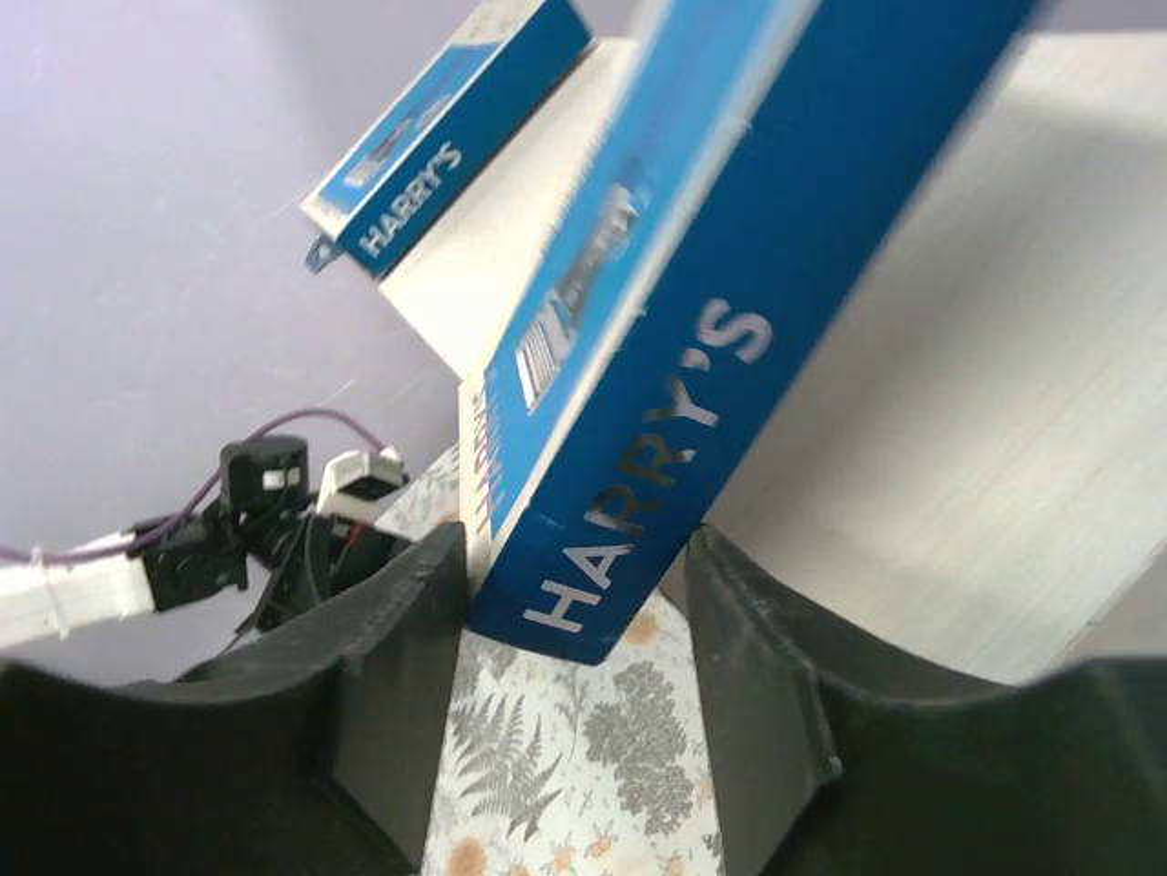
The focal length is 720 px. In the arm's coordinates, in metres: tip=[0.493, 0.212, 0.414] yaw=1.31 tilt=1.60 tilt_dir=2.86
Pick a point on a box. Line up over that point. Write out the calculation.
Box: pixel (775, 132)
Spot straight below the gripper: (577, 538)
Error right in the image ≈ 0.066 m
Error up in the image ≈ 0.015 m
Image right, in the arm's axes = (cos(yaw), sin(yaw)) = (cos(1.31), sin(1.31)) = (0.258, 0.966)
Image up, in the arm's axes = (-sin(yaw), cos(yaw)) = (-0.966, 0.258)
Move = error right × image right + error up × image up = 0.066 × (0.258, 0.966) + 0.015 × (-0.966, 0.258) = (0.003, 0.068) m
Goal = tip + move = (0.493, 0.212) + (0.003, 0.068) = (0.496, 0.280) m
Distance to move = √(0.003² + 0.068²) = 0.068 m
Lined up before the move (within 0.02 m)? 0.068 ≥ 0.02, so no
